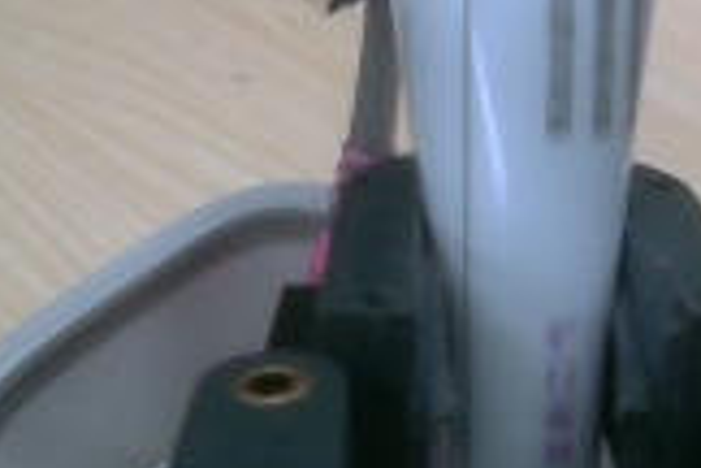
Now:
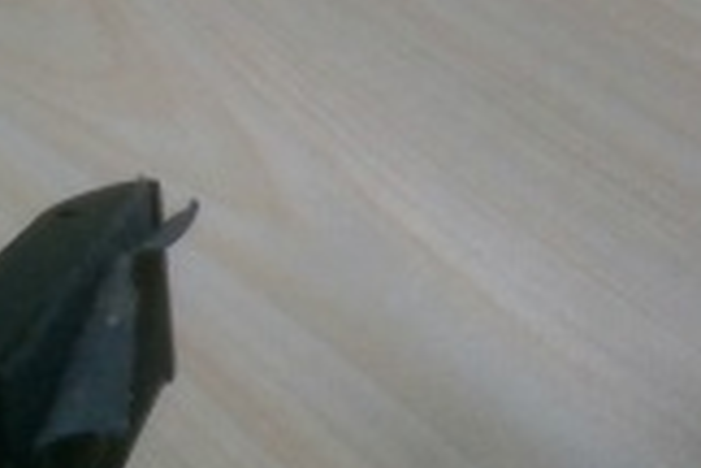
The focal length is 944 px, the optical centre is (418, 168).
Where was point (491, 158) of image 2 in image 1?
out of view
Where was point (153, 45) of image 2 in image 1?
out of view
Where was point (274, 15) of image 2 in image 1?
out of view
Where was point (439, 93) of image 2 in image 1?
out of view
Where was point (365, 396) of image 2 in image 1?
out of view
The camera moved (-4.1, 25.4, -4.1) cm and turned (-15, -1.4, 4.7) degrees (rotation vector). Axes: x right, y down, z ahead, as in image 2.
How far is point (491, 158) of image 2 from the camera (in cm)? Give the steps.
Same point in image 1: out of view, so can't triangulate
Depth by eye: about 15.3 cm
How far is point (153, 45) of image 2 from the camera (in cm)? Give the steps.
Same point in image 1: out of view, so can't triangulate
Depth by eye: about 17.7 cm
